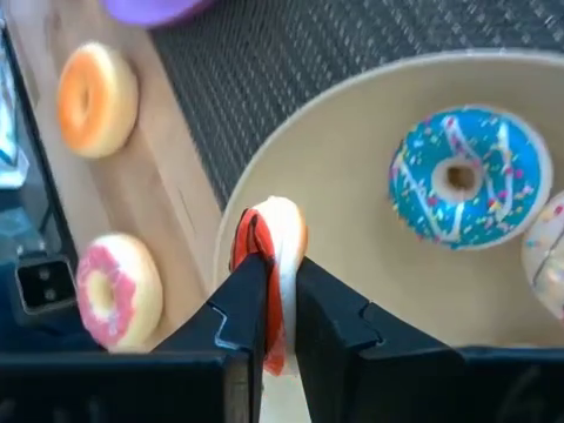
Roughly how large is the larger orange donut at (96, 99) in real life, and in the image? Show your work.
Physical size ≈ 8.0 cm
Opposite edges: (97, 42), (97, 159)
Size in pixels = 159 − 42 = 117 px
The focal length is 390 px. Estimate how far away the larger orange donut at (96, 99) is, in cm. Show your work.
Depth = focal length × physical size ÷ size in pixels = 390 × 8.0 ÷ 117 = 26.7 cm
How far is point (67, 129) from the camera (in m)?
0.28
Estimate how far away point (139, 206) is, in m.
0.28
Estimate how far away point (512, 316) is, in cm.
13.0
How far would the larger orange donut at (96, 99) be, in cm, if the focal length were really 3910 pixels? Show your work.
Depth = focal length × physical size ÷ size in pixels = 3910 × 8.0 ÷ 117 = 267.4 cm
